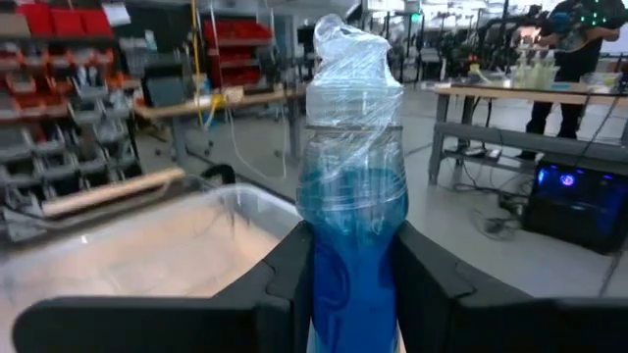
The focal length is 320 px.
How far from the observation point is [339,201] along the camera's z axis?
87 millimetres

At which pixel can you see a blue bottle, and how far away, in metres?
(354,186), 0.088 metres

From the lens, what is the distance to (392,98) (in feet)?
0.303

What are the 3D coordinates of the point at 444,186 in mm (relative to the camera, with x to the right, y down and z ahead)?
(1106, 73, 2714)

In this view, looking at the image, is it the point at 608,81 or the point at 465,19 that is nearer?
the point at 608,81

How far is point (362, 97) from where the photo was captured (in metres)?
0.089

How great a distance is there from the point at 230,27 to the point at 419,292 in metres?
5.169

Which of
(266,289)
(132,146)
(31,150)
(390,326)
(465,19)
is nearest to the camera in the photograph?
(266,289)

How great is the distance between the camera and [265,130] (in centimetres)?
439.3

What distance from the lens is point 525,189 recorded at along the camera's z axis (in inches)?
94.87

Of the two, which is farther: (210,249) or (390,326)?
(210,249)

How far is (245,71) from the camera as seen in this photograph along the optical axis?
488.6cm

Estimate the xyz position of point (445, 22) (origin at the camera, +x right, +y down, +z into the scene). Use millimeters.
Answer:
(2084, -2496, 5006)

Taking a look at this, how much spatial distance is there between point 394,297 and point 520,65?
2491 mm

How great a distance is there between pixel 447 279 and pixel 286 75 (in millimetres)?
3216

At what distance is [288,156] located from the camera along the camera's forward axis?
11.206 ft

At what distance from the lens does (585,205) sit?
1803 mm

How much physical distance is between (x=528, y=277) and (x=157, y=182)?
6.172 ft
